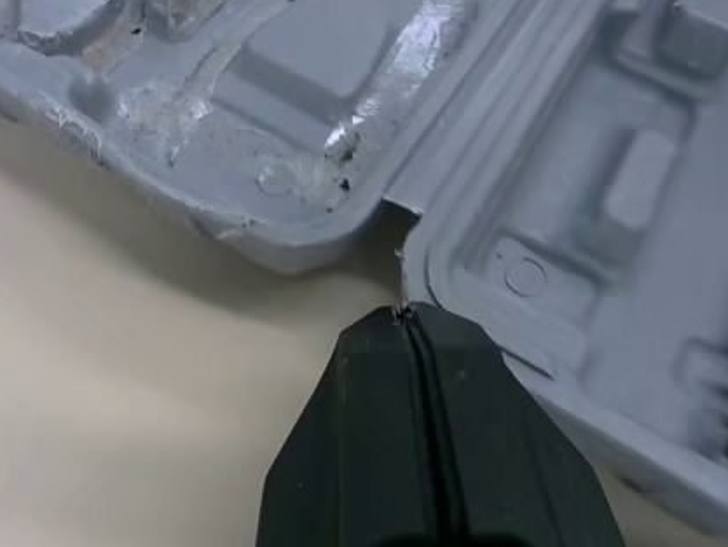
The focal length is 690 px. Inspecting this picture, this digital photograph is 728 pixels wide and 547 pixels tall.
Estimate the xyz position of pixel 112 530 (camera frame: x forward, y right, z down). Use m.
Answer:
(0.112, -0.042, 0.043)

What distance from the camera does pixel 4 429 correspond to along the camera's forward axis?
0.389 feet

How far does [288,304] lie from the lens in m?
0.128

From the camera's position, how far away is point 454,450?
0.209 ft

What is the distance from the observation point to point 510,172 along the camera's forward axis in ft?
0.416

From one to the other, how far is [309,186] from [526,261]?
45 millimetres

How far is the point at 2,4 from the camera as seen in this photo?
150 mm

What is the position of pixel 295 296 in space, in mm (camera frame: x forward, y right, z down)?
(129, -13, 4)

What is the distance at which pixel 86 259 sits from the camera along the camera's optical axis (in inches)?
5.21

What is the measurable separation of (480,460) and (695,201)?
0.098 metres

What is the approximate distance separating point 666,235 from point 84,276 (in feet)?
0.370

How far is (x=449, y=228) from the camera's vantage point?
11.7cm

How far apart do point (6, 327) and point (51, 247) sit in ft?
0.058

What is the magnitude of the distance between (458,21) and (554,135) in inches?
1.53

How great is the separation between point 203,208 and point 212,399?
3.4 centimetres

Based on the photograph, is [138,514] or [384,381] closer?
[384,381]

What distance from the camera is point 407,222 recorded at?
0.435ft

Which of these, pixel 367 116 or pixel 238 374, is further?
pixel 367 116

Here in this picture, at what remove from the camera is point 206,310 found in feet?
0.421

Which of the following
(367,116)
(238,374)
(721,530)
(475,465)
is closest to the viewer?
(475,465)

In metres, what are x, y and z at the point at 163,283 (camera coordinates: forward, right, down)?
(0.130, -0.039, 0.002)

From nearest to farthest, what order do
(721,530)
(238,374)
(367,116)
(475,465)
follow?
1. (475,465)
2. (721,530)
3. (238,374)
4. (367,116)

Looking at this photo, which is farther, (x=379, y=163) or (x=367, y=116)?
(x=367, y=116)
